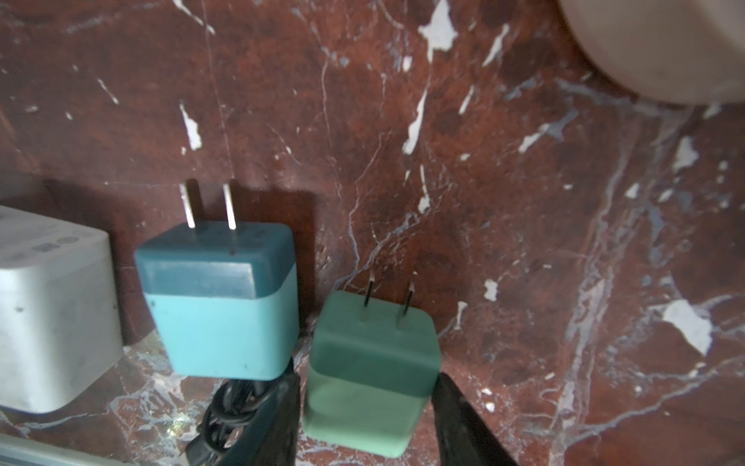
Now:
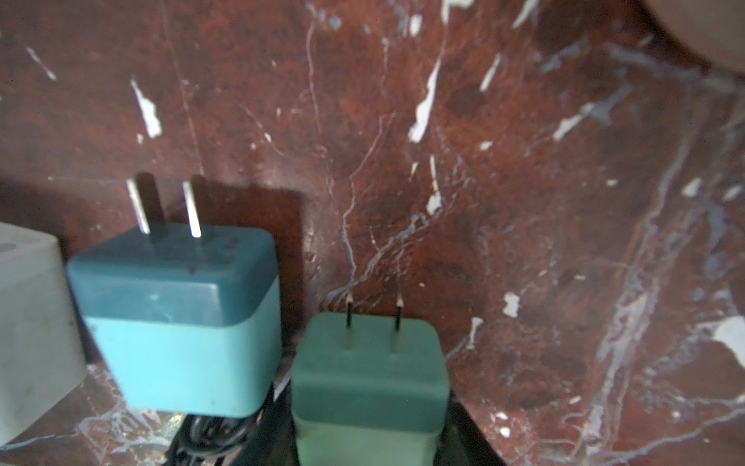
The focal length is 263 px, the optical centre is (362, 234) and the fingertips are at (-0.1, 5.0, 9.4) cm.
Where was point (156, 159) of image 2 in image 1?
[195, 167]
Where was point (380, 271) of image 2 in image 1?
[380, 261]
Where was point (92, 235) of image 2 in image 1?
[137, 231]
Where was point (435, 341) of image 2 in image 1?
[430, 322]
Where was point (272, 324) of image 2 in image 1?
[292, 304]
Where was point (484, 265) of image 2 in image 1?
[466, 256]
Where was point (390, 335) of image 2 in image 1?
[396, 314]
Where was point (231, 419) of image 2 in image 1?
[259, 384]
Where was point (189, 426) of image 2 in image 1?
[222, 394]
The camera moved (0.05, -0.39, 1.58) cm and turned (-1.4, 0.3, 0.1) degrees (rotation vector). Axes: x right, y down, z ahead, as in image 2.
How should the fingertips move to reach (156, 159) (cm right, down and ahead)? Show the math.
Match in image 1: (195, 167)
Lens distortion: small
With the camera's turn undone = (195, 167) rotated by (1.4, -0.3, -0.1) degrees = (192, 160)
Parallax in x = 192 − 156 = 36 px
Pixels from centre = 192 − 362 = -170 px
Depth = (focal length × move right − pixels from centre × move ahead) / parallax = (263 × 0.05 − (-170) × 1.58) / 36 = (13.15 − (-268.6)) / 36 = 281.75 / 36 = 7.8 cm
Right of the camera = (x − centre x) × depth / focal length = (156 − 362) × 7.8 / 263 = -6.1 cm
Down from the camera = (y − centre y) × depth / focal length = (159 − 234) × 7.8 / 263 = -2.2 cm
From the fingertips = (right, down, depth) − fingertips = (-6.1, -2.2, 7.8) − (-0.1, 5.0, 9.4) = (-6.0, -7.2, -1.6) cm
Between the fingers? no
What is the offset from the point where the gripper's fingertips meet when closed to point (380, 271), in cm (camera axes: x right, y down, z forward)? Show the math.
Match in image 1: (380, 261)
Lens distortion: small
With the camera's turn undone = (380, 261) rotated by (1.4, -0.3, -0.1) degrees = (379, 254)
Parallax in y = 254 − 271 = -17 px
Pixels from centre = 254 − 234 = 20 px
Depth = (focal length × move down − pixels from centre × move ahead) / parallax = (263 × (-0.39) − 20 × 1.58) / (-17) = (-102.57 − 31.6) / (-17) = -134.17 / (-17) = 7.9 cm
Right of the camera = (x − centre x) × depth / focal length = (380 − 362) × 7.9 / 263 = 0.5 cm
Down from the camera = (y − centre y) × depth / focal length = (271 − 234) × 7.9 / 263 = 1.1 cm
From the fingertips = (right, down, depth) − fingertips = (0.5, 1.1, 7.9) − (-0.1, 5.0, 9.4) = (0.6, -3.9, -1.5) cm
Between the fingers? no
